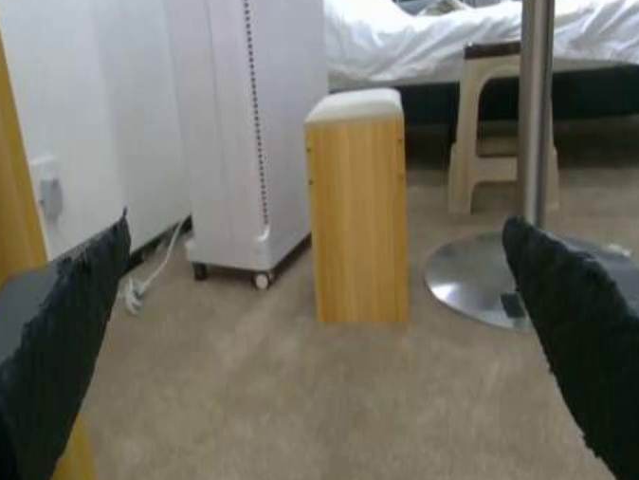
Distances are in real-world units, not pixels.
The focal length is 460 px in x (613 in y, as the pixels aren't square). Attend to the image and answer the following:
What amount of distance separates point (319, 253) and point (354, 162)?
18.9 centimetres

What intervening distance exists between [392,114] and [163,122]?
105.7 cm

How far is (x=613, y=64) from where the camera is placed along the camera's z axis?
6.234ft

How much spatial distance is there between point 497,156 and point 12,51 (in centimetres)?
156.0

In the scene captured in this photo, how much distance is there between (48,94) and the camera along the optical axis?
1.281 meters

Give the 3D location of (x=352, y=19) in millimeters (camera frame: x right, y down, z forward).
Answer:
(152, -802, 2229)

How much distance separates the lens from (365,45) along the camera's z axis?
221.2cm

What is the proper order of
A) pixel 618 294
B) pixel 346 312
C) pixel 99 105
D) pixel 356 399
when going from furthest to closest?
1. pixel 99 105
2. pixel 346 312
3. pixel 356 399
4. pixel 618 294

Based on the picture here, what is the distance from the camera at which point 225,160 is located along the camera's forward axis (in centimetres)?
129.6

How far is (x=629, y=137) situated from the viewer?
2.389 m

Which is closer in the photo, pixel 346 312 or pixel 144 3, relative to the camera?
pixel 346 312

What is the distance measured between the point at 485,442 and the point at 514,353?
9.87 inches

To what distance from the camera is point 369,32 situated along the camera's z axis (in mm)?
2195

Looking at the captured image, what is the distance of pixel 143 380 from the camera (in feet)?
3.392

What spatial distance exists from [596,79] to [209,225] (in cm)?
164.3

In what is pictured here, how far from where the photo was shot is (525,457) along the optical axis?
75.4cm

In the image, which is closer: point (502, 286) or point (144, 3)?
point (502, 286)

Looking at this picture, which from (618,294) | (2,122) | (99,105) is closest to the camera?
(618,294)

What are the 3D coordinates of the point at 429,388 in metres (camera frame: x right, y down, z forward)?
(0.215, 0.219, 0.923)

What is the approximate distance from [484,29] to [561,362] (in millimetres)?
2124

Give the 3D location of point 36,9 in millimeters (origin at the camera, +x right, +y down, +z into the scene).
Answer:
(-810, -494, 1236)

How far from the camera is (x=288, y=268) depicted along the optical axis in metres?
1.477

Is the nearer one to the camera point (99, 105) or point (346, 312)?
point (346, 312)
